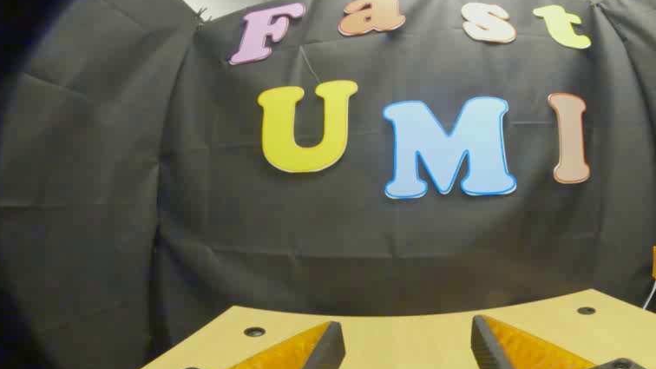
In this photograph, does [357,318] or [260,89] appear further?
[260,89]

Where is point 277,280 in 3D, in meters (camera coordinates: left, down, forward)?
(0.172, 0.329, 0.809)

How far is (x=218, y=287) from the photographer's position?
2.824ft

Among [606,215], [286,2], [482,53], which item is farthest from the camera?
[286,2]

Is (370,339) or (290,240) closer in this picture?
(370,339)

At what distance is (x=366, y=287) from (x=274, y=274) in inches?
11.30

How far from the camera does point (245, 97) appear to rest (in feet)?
2.889

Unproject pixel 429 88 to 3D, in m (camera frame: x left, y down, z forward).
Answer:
(-0.280, -0.323, 0.728)

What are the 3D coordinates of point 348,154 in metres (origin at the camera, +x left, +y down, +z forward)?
(-0.056, -0.095, 0.781)

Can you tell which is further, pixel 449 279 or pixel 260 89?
pixel 260 89

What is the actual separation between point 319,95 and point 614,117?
2.987ft

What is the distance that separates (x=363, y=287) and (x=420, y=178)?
389 millimetres

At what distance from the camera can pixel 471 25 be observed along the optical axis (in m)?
0.688

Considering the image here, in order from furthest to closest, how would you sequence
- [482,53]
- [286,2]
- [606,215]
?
[286,2] > [482,53] > [606,215]

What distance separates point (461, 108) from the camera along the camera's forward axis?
0.702 metres

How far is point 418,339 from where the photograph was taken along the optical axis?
0.532m

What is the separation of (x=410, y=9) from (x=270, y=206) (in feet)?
2.844

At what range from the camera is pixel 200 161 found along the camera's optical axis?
2.969ft

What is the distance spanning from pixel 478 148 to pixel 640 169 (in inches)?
20.54

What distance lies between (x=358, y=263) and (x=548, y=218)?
58.1 cm

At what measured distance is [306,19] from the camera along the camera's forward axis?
0.860m

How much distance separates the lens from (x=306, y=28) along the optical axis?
0.856 m

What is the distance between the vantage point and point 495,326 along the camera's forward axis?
96 mm
